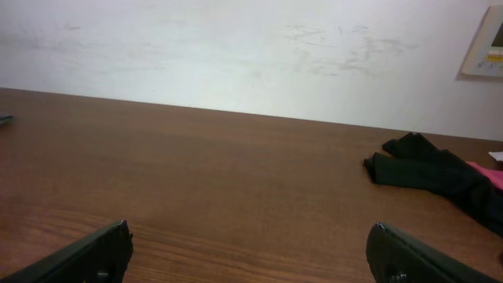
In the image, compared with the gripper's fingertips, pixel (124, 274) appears lower.
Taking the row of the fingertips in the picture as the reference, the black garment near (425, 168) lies above it.
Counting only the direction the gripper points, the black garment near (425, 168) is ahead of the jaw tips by 30 centimeters.
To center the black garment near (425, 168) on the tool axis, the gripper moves 30 centimeters right and 15 centimeters down.
